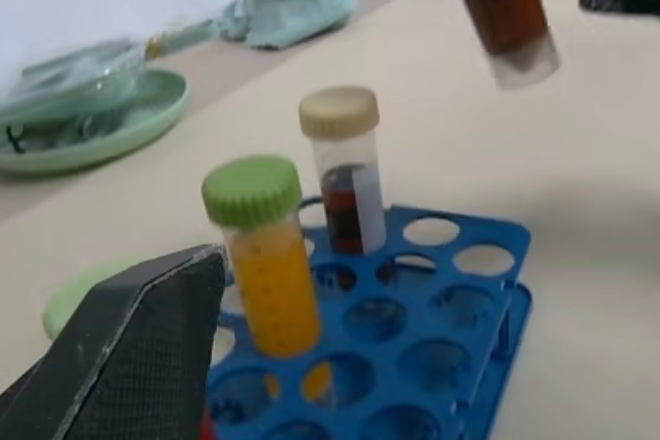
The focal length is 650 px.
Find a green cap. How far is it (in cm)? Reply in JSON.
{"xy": [248, 193], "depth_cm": 21.4}
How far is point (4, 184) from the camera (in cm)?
52.3
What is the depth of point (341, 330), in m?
0.259
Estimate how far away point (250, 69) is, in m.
0.719
